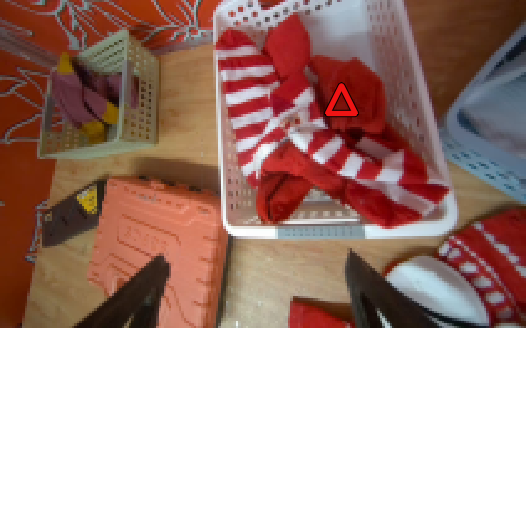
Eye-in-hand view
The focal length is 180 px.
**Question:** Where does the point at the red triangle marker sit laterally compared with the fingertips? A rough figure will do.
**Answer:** 3 inches right

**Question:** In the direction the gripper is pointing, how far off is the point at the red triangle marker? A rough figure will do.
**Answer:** 5 inches

